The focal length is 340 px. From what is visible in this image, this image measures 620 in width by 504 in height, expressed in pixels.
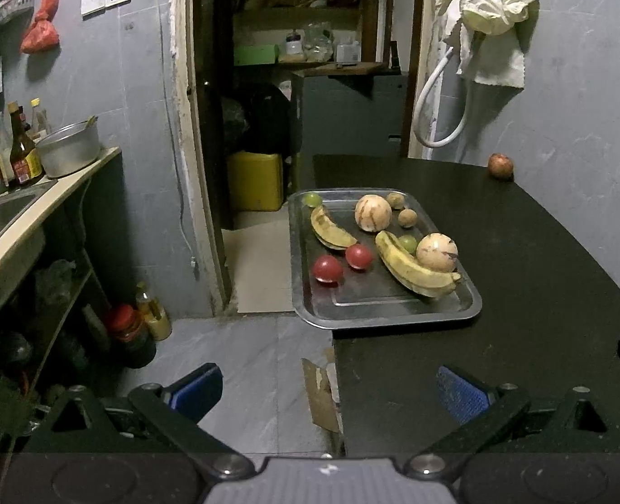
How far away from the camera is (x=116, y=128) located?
0.887m

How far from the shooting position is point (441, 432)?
0.227 m

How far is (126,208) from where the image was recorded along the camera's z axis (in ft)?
3.424

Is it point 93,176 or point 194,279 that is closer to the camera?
point 93,176

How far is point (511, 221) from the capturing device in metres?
0.527

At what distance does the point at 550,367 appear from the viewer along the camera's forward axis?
0.883 feet

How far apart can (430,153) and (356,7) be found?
1479 mm

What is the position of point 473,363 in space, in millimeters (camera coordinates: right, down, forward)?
(158, 106, 283)

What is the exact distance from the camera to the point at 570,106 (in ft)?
1.528

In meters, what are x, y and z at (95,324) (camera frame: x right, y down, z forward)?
(-0.841, 0.256, 1.090)

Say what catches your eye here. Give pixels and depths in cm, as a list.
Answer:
- steel tray (320, 313): 34.1 cm
- black table (528, 311): 34.1 cm
- metal pot (70, 148): 70.8 cm
- open doorway (281, 106): 177.7 cm
- lone reddish apple (501, 165): 67.1 cm

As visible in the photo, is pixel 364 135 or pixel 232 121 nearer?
pixel 364 135

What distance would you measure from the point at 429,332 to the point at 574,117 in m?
0.542

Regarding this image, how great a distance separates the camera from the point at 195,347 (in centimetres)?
123.4

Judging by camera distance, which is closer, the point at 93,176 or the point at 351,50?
the point at 93,176

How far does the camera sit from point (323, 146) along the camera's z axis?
1.376 meters

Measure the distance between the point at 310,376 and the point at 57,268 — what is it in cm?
90.3

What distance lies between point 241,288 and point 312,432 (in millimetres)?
747
